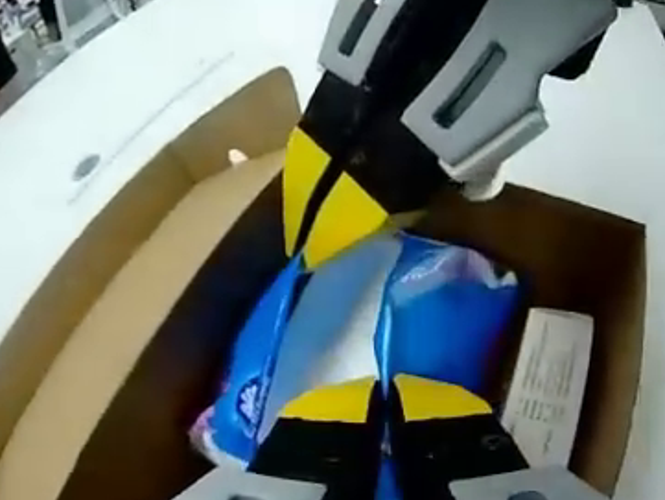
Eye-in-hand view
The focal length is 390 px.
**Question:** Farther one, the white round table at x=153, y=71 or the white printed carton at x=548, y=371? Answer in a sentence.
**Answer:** Of the white round table at x=153, y=71 and the white printed carton at x=548, y=371, the more distant from the viewpoint is the white round table.

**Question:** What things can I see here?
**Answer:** Robot grippers, cardboard box, blue and white package, small white carton, white table

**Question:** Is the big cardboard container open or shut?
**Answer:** Open

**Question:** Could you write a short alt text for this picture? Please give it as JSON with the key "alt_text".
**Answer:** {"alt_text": "Black and yellow gripper tips over a cardboard box holding a blue and white plastic package and a small white carton"}

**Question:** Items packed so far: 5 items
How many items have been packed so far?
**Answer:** So far, 5 items have been packed.

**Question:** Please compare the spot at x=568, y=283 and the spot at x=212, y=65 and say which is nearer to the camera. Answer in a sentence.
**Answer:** In this photo, of the spot at x=568, y=283 and the spot at x=212, y=65, the one closer to the camera is the spot at x=568, y=283.

